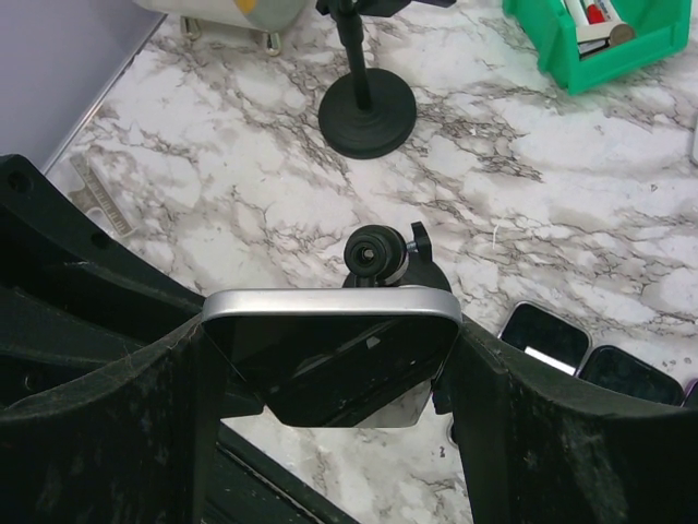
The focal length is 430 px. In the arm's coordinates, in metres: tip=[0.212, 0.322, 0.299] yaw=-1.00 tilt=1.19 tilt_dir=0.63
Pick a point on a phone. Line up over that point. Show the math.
Phone: at (325, 355)
Spot straight below the gripper: (335, 321)
Offset right in the picture ≈ 0.001 m
Offset up in the picture ≈ -0.014 m
Picture right, in the arm's axes = (cos(yaw), sin(yaw)) = (cos(-1.00), sin(-1.00)) = (0.540, -0.841)
Picture up, in the arm's axes = (-sin(yaw), cos(yaw)) = (0.841, 0.540)
Move = offset right * picture right + offset up * picture up = 0.001 * (0.540, -0.841) + (-0.014) * (0.841, 0.540) = (-0.011, -0.008) m
New position = tip + move = (0.212, 0.322) + (-0.011, -0.008) = (0.201, 0.314) m
Length of the move = sqrt((-0.011)^2 + (-0.008)^2) = 0.014 m
Lined up before the move (within 0.02 m)? 0.014 < 0.02, so yes
